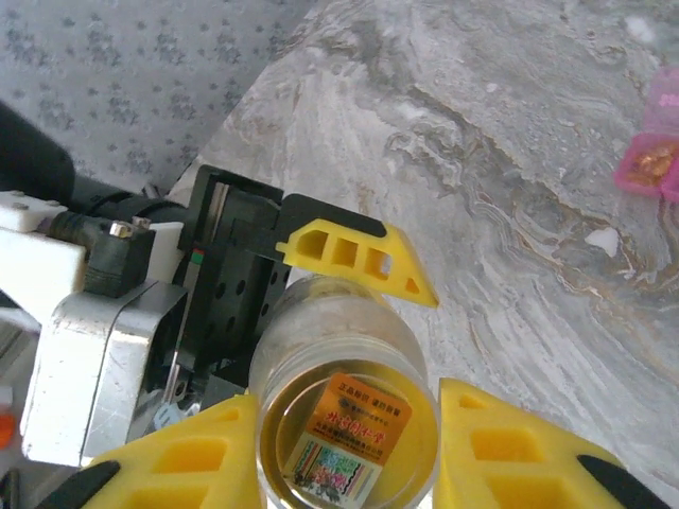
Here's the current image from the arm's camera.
Is it the case that the surface at (591,160) lies farther from the camera than the surface at (331,407)?
(1) No
(2) Yes
Answer: (2) Yes
Is the surface at (145,265) farther from the camera than the surface at (155,153)?
(1) No
(2) Yes
Answer: (1) No
Identify the one closer to the camera: the surface at (3,212) or the surface at (431,98).
(1) the surface at (431,98)
(2) the surface at (3,212)
Answer: (2) the surface at (3,212)
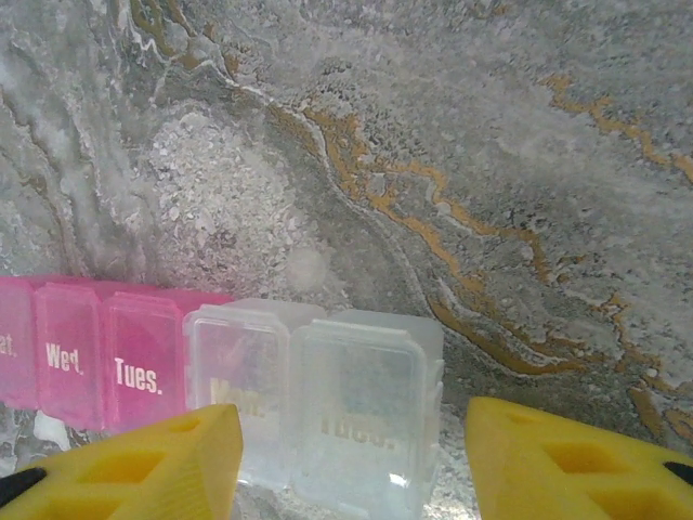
Is it the case that the surface at (553,211) lies farther from the camera than the surface at (332,299)?
(1) Yes
(2) No
Answer: (2) No
Is the surface at (82,324) farther from the camera than the surface at (25,220)?
(1) No
(2) Yes
Answer: (1) No
